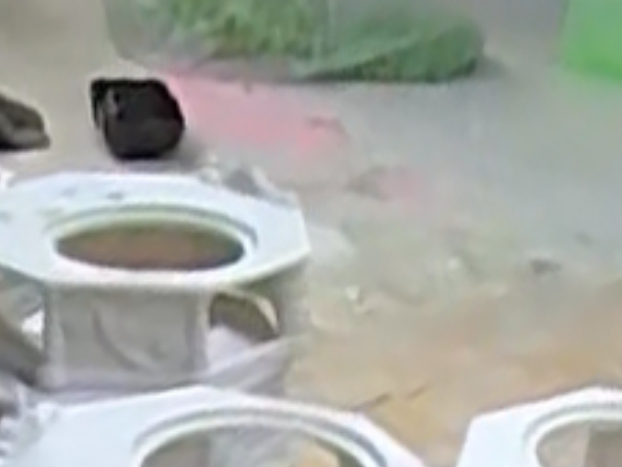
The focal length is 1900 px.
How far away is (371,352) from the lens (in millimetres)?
890

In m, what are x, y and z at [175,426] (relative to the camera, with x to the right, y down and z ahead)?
(-0.038, 0.054, 0.537)

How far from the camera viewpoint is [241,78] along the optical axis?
136.4 cm

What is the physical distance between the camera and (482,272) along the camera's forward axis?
0.96 m

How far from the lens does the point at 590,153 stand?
1.31 meters

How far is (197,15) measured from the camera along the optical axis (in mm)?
1368

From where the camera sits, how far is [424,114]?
4.258 ft

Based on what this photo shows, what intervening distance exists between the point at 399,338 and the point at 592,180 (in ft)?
1.33

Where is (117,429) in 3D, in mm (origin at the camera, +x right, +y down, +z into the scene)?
(-54, 54, 532)

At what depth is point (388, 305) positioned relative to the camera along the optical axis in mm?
942

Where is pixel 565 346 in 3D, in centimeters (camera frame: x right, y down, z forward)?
(12.3, 5.5, 91.7)

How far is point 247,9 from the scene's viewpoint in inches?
54.91

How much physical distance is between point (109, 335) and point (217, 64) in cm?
81.6

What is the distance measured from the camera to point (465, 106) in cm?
132.9
